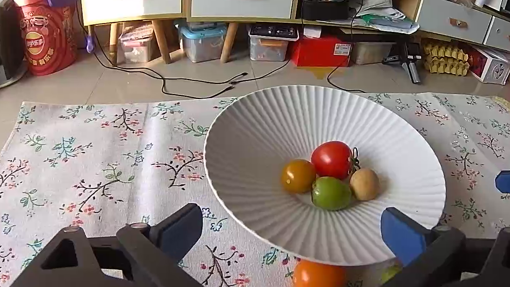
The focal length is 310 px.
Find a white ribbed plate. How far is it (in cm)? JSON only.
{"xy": [269, 128], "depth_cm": 30.1}
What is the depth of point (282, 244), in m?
0.188
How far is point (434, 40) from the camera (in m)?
1.385
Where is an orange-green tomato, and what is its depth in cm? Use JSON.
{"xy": [297, 177], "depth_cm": 25.4}
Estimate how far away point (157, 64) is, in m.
1.089
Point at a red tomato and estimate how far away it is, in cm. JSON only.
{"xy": [332, 158], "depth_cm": 26.4}
